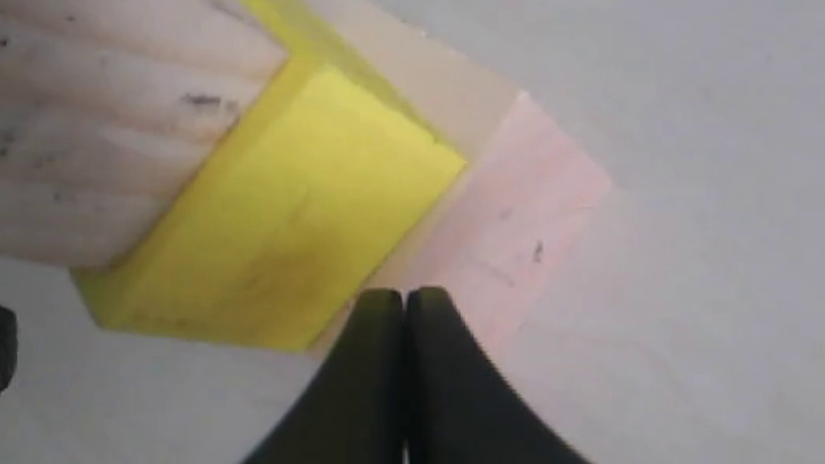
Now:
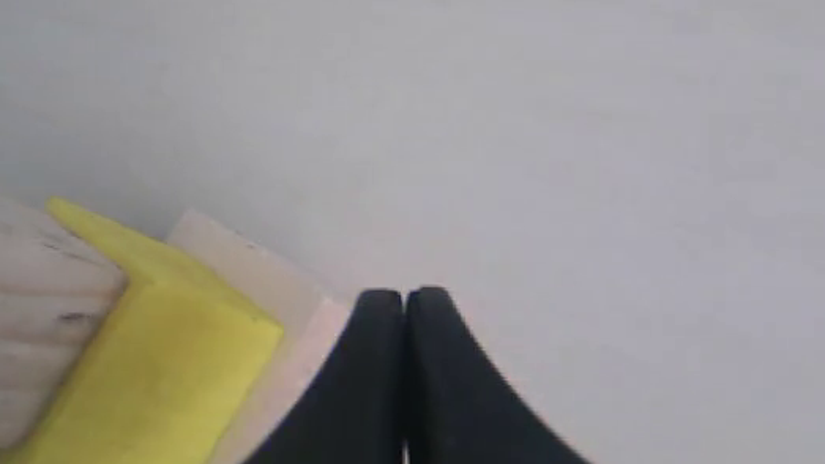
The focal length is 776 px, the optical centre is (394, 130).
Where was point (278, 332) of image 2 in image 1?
[458, 161]
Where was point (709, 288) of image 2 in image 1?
out of view
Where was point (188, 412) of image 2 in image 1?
[335, 247]
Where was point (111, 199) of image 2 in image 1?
hidden
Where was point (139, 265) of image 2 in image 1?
[297, 36]
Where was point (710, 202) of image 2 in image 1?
out of view
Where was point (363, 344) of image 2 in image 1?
on the gripper
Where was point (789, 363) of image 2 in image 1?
out of view
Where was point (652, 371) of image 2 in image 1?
out of view
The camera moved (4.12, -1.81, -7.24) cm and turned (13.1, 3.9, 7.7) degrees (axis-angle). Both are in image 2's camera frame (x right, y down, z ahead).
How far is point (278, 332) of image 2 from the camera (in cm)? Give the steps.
Same point in image 1: (458, 161)
Lens distortion: small
Without the rotation = (458, 161) rotated by (-13.1, -3.9, -7.7) degrees = (422, 337)
Shift in x = 422 − 278 = 144 px
Pixels from centre = 422 − 394 = 28 px
Depth = (focal length × move right − pixels from centre × move ahead) / shift = (776 × 4.12 − 28 × (-7.24)) / 144 = (3197.12 − (-202.72)) / 144 = 3399.84 / 144 = 23.6 cm
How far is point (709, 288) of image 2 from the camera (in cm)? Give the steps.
Same point in image 1: out of view, so can't triangulate
Depth by eye ≈ 26.6 cm
